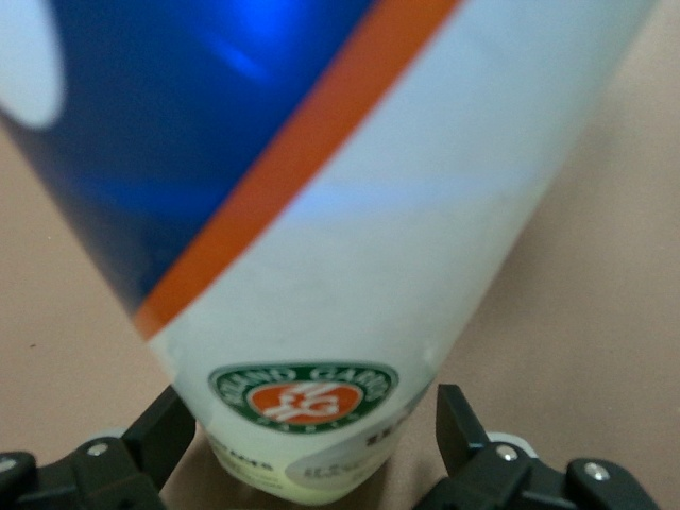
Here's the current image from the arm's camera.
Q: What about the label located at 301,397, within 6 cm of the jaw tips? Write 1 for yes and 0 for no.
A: 0
